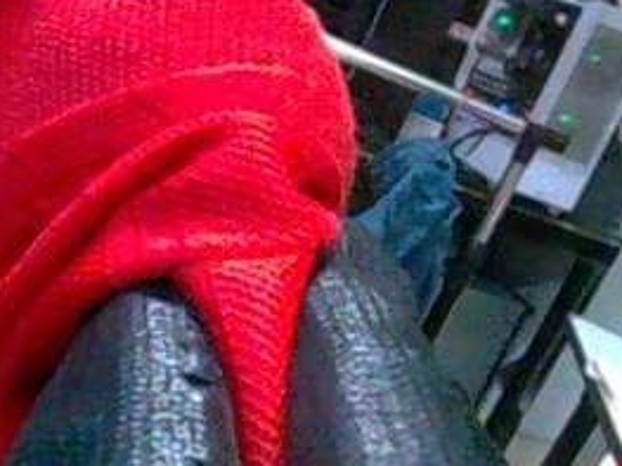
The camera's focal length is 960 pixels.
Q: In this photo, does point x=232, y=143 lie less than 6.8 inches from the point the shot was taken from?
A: Yes.
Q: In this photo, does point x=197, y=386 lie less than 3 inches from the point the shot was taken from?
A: Yes.
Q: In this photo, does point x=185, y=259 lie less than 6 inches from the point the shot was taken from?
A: Yes.
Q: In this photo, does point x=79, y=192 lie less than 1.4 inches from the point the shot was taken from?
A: No.
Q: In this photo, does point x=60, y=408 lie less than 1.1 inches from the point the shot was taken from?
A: No.
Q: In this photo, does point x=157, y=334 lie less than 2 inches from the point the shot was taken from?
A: No.
